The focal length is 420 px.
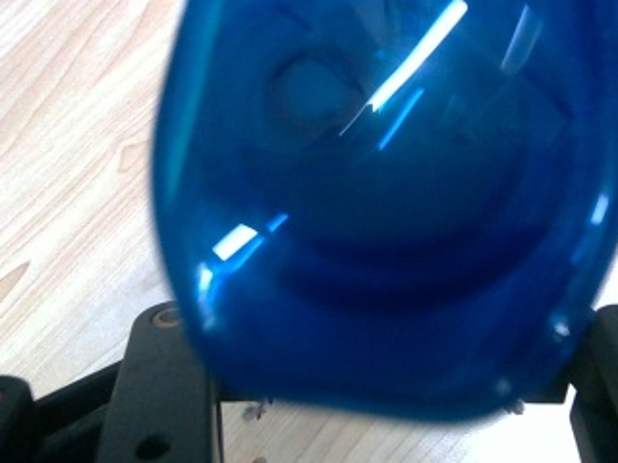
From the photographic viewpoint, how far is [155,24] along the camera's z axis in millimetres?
238

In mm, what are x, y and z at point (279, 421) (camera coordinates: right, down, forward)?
(-13, 82, 181)

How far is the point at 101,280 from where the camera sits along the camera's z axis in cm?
20.9

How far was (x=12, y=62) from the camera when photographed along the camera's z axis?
247 mm

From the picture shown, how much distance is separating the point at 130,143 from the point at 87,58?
2.39 inches

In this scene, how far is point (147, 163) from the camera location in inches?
8.62

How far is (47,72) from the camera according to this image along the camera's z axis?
24.2 cm

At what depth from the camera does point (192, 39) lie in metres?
0.228

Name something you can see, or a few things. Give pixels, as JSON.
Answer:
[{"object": "blue bottle", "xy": [394, 203]}]

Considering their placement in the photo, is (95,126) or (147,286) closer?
(147,286)

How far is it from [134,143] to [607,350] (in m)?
0.220

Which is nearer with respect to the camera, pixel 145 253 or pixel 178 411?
pixel 178 411

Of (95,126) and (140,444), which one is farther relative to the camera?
(95,126)

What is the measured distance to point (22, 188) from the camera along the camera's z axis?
228 mm

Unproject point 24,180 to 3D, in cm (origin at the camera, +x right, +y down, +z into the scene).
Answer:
(-14.8, -2.7, 22.8)

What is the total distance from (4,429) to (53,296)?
0.179 meters

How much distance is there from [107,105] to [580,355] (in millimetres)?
240

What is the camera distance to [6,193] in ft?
0.749
